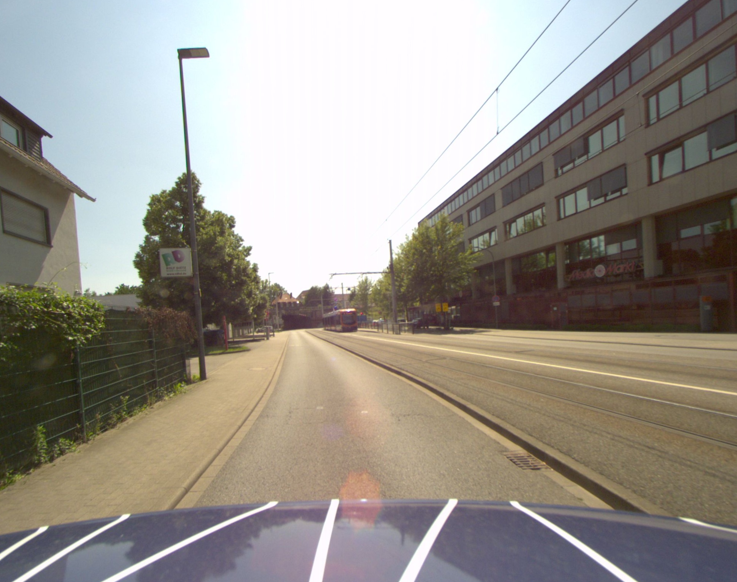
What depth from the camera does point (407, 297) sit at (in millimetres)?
47304

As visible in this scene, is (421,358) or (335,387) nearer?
(335,387)

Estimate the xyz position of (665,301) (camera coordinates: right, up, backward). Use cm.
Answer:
(1691, -78, -2195)

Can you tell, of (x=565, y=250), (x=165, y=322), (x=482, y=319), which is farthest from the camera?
(x=482, y=319)

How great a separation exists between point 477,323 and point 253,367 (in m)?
32.3

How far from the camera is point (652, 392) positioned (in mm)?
6372

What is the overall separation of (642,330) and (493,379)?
765 inches

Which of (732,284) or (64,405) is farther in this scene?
(732,284)

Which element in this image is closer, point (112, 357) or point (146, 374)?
point (112, 357)

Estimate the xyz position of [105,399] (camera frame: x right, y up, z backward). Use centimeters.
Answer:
(-398, -162, -475)

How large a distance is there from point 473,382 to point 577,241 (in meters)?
27.4

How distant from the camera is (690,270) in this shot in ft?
74.7

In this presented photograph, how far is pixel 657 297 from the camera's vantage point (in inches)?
882

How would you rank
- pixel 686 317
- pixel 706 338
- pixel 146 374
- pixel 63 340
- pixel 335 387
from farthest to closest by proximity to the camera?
pixel 686 317
pixel 706 338
pixel 335 387
pixel 146 374
pixel 63 340

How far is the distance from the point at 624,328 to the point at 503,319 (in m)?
13.7

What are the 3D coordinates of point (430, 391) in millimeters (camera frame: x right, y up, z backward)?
(1303, -2188, -7549)

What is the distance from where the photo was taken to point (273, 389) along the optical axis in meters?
8.68

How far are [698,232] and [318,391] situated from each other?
28.5 m

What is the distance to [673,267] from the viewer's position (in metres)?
23.7

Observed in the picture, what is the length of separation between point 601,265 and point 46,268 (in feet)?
111

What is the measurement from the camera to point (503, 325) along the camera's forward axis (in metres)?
36.2

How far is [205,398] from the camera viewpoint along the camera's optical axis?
293 inches

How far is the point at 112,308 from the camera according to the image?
131 ft
